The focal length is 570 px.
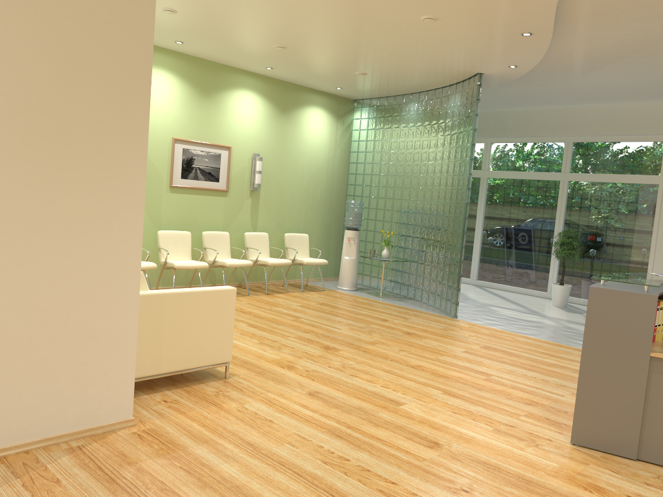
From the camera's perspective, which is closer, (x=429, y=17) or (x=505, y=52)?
(x=429, y=17)

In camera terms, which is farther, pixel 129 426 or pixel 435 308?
pixel 435 308

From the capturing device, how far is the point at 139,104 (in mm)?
3359

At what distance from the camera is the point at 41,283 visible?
3086 millimetres

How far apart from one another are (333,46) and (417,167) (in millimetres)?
2952

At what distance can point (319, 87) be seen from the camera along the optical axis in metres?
9.59

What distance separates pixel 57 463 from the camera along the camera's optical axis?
9.91ft

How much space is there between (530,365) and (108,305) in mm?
4219

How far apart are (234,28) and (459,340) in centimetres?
443

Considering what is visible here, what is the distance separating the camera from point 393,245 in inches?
385

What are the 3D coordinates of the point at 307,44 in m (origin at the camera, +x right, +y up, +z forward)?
(-0.29, 2.48, 6.98)

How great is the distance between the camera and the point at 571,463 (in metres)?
3.56

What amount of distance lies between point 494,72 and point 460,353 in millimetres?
3860

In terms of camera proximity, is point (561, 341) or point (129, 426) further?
point (561, 341)

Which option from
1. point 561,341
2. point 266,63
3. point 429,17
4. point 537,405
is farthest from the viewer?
point 266,63

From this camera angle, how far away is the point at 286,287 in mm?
8991

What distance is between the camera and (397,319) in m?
7.58

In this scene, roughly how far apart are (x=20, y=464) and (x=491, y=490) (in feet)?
8.18

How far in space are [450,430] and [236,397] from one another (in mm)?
1541

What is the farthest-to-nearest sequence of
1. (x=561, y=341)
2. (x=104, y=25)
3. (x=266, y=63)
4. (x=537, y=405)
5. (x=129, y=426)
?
(x=266, y=63), (x=561, y=341), (x=537, y=405), (x=129, y=426), (x=104, y=25)

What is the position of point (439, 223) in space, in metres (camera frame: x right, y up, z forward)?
(1.64, 0.38, 8.72)

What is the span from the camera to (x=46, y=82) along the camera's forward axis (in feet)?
9.79

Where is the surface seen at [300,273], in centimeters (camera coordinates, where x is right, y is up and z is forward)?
(-54, -44, 1011)
